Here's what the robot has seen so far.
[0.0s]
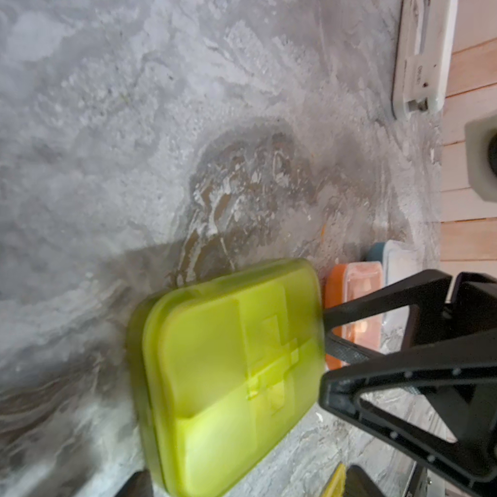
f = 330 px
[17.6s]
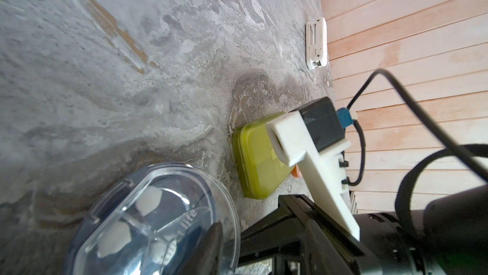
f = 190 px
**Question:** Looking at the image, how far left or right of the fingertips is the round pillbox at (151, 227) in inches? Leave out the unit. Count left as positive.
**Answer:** 2.4

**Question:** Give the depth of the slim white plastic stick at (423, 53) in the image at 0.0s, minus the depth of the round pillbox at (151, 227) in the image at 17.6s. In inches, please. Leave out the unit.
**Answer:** 6.9

